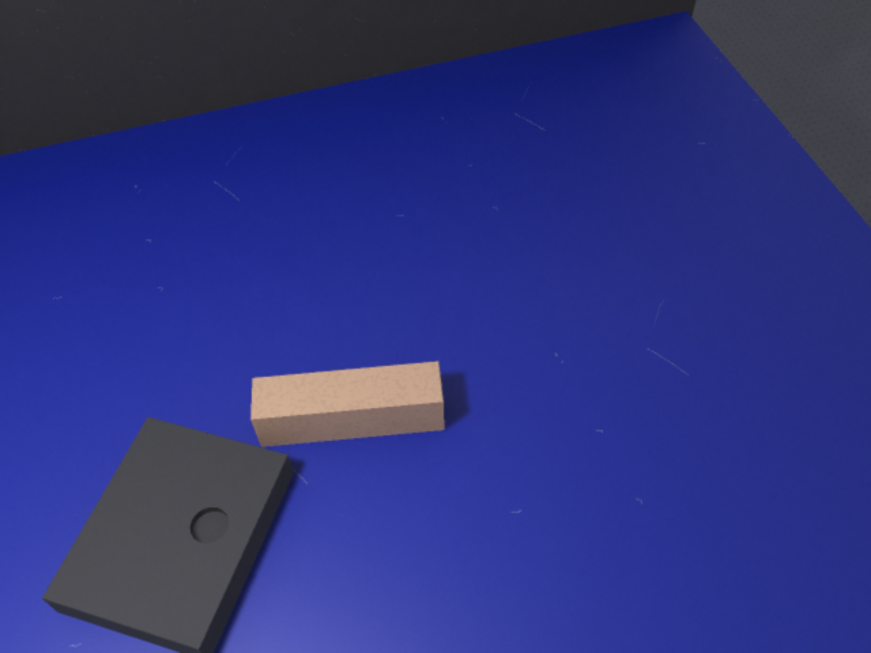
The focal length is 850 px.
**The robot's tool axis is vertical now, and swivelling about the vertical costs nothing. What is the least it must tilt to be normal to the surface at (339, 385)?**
0°

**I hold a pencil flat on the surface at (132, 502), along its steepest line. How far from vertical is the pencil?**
90°

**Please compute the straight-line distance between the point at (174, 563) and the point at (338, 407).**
17cm

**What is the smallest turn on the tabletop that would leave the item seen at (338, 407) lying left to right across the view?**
5°

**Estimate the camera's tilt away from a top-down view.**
37°

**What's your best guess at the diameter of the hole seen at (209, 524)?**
3cm

